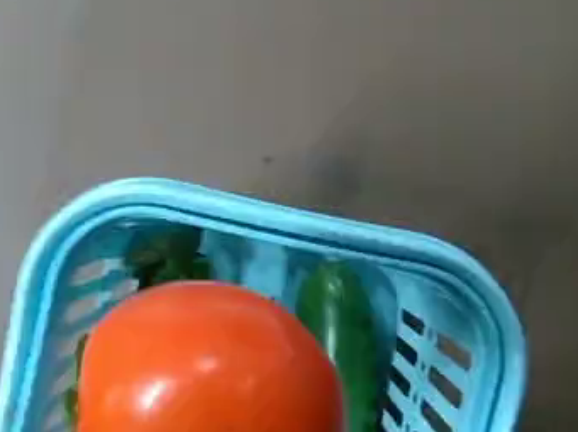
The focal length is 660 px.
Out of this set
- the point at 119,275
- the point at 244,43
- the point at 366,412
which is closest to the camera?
the point at 119,275

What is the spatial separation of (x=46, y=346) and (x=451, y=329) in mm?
175

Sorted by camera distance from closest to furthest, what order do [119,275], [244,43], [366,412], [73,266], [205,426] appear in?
[205,426] < [73,266] < [119,275] < [366,412] < [244,43]

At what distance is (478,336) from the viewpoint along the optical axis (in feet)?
0.874

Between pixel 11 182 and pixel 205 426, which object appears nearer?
pixel 205 426

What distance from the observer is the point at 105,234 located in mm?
272

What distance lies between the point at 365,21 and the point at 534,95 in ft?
0.359

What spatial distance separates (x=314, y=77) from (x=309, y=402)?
0.289m

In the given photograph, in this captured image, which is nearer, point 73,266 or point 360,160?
point 73,266

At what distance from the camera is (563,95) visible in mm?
399

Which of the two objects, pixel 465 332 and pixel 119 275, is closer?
pixel 465 332

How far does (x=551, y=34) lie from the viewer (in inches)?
15.62

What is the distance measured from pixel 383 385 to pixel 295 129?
0.519 feet

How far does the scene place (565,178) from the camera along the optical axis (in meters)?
0.401

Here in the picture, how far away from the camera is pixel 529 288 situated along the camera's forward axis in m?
0.403

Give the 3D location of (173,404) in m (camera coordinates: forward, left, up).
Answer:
(0.120, 0.022, -0.035)

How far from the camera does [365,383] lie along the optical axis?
1.193ft

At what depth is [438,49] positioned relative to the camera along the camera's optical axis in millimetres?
395

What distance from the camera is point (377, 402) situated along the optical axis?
0.371 m

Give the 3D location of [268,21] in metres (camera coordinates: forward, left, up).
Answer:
(0.391, 0.013, 0.115)

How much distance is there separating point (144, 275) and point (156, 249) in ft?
0.089

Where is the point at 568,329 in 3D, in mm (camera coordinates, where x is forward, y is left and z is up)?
(405, -169, -69)

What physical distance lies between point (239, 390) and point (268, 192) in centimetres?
27.6
